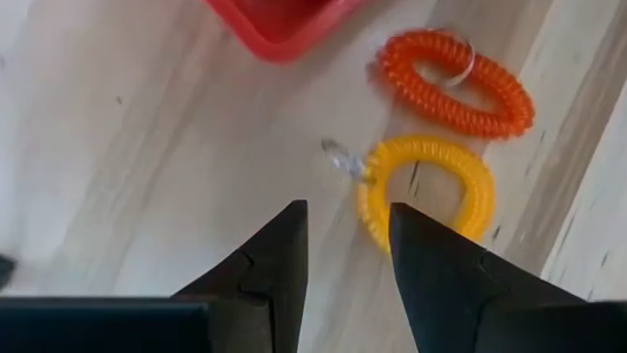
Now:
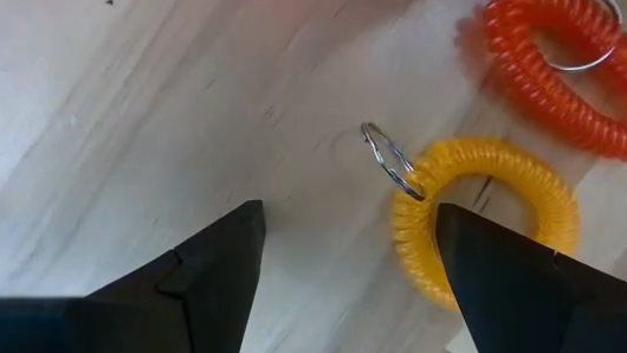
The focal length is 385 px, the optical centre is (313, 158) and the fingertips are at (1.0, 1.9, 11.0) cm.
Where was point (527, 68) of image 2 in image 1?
[414, 89]
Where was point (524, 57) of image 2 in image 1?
[411, 83]
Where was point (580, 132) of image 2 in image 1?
[464, 126]
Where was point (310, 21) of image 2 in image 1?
[265, 86]
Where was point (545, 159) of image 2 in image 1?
[454, 144]
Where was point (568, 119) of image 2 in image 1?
[454, 118]
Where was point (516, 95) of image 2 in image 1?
[417, 106]
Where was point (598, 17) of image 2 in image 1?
[454, 47]
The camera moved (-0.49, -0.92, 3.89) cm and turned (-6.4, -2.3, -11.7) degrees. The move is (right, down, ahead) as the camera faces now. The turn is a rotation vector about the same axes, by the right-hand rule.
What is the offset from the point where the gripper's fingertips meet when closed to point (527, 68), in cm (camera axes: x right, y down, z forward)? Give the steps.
In image 1: (414, 89)
Lens distortion: small
With the camera's turn undone = (414, 89) rotated by (6.4, 2.3, 11.7) degrees = (450, 67)
Parallax in x = 450 - 527 = -77 px
Pixels from centre = 450 - 313 = 137 px
Depth = (focal length * move right - pixels from centre * move ahead) / parallax = (385 * (-0.49) - 137 * 3.89) / (-77) = (-188.65 - 532.93) / (-77) = -721.58 / (-77) = 9.4 cm
Right of the camera = (x - centre x) * depth / focal length = (527 - 313) * 9.4 / 385 = 5.2 cm
Down from the camera = (y - centre y) * depth / focal length = (68 - 158) * 9.4 / 385 = -2.2 cm
Offset = (right, down, depth) - fingertips = (5.2, -2.2, 9.4) - (1.0, 1.9, 11.0) = (4.2, -4.1, -1.6) cm
Between the fingers? no
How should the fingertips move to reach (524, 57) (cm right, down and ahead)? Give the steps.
In image 1: (411, 83)
Lens distortion: small
With the camera's turn undone = (411, 83) rotated by (6.4, 2.3, 11.7) degrees = (449, 60)
Parallax in x = 449 - 524 = -75 px
Pixels from centre = 449 - 313 = 136 px
Depth = (focal length * move right - pixels from centre * move ahead) / parallax = (385 * (-0.49) - 136 * 3.89) / (-75) = (-188.65 - 529.04) / (-75) = -717.69 / (-75) = 9.6 cm
Right of the camera = (x - centre x) * depth / focal length = (524 - 313) * 9.6 / 385 = 5.3 cm
Down from the camera = (y - centre y) * depth / focal length = (57 - 158) * 9.6 / 385 = -2.5 cm
Offset = (right, down, depth) - fingertips = (5.3, -2.5, 9.6) - (1.0, 1.9, 11.0) = (4.3, -4.4, -1.4) cm
Between the fingers? no
